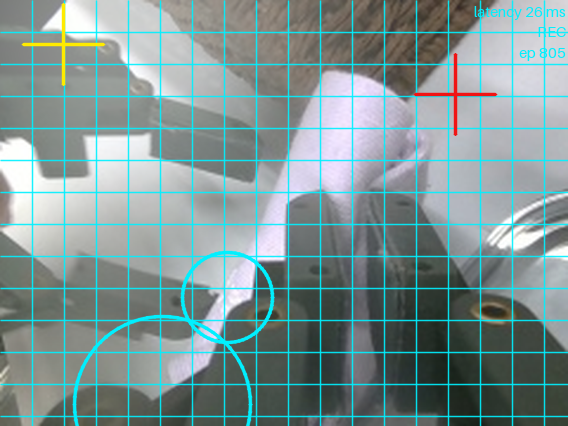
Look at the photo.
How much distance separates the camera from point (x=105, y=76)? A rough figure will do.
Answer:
The camera is separated from point (x=105, y=76) by 7 inches.
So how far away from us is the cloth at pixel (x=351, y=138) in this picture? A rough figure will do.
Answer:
Relative to the camera, the cloth at pixel (x=351, y=138) sits at a depth of 4 inches.
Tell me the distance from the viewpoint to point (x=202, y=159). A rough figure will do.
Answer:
In this image, the depth of point (x=202, y=159) is roughly 7 inches.
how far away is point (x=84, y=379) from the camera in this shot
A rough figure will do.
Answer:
Point (x=84, y=379) lies at roughly 8 inches from the camera.
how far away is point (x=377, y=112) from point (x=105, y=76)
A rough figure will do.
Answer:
Point (x=105, y=76) and point (x=377, y=112) sit about 5 inches from each other.
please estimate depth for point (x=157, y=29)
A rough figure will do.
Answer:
The camera's distance to point (x=157, y=29) comes out to 13 inches.
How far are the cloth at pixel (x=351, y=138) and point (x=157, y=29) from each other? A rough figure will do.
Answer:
As the crow flies, the cloth at pixel (x=351, y=138) to point (x=157, y=29) is 10 inches.
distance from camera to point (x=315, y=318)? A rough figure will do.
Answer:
Point (x=315, y=318) appears at a camera distance of 3 inches.
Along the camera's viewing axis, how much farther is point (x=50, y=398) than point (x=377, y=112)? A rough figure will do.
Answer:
With point (x=377, y=112) set to zero depth, point (x=50, y=398) sits at 5 inches.
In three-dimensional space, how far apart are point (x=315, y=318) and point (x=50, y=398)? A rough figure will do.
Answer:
The distance from point (x=315, y=318) to point (x=50, y=398) is 7 inches.
